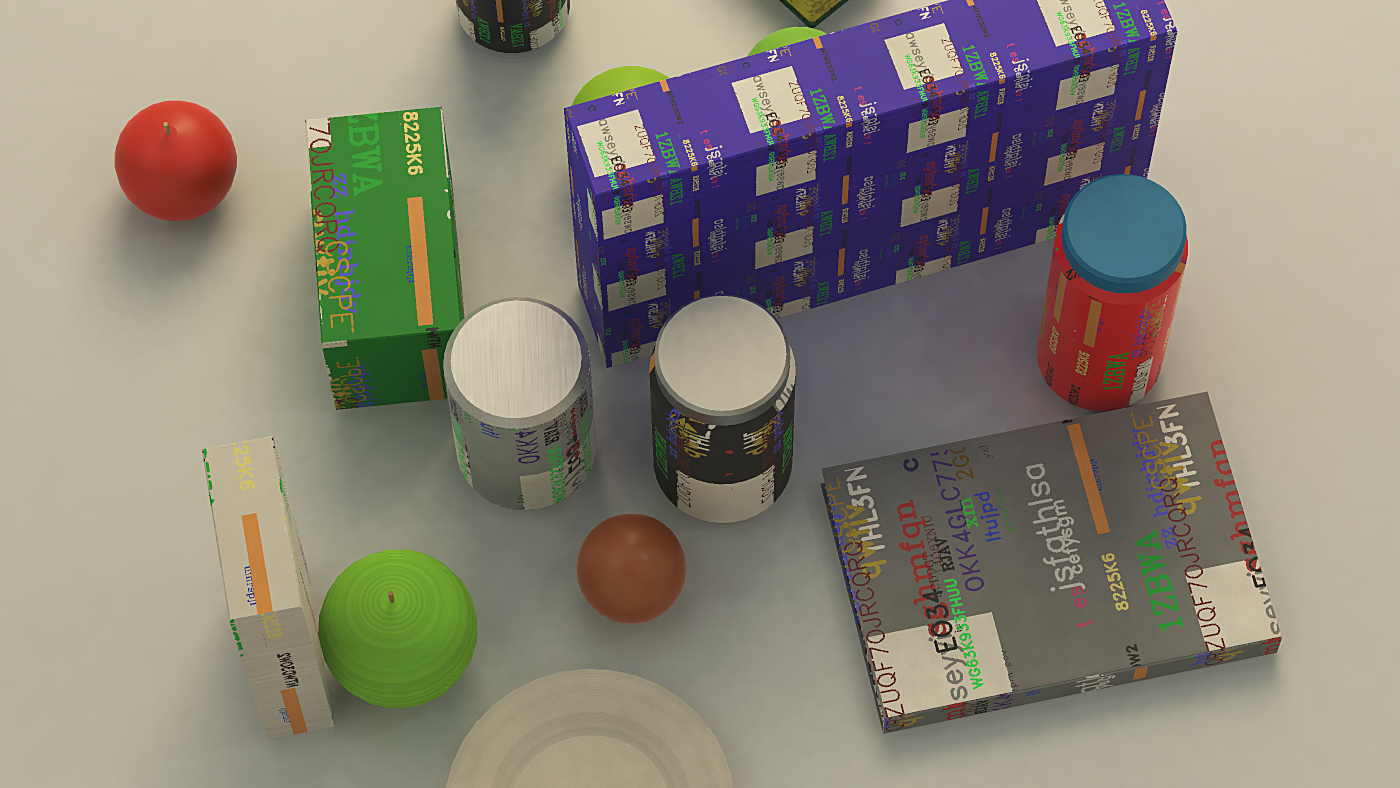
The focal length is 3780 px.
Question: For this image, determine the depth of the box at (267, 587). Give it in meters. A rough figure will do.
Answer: 1.8

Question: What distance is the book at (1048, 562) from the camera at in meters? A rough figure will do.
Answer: 2.0

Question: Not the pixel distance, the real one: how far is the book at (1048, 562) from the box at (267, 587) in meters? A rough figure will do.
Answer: 0.4

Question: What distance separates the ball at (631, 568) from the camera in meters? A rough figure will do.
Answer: 1.9

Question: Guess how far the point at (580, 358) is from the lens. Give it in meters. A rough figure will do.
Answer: 1.9

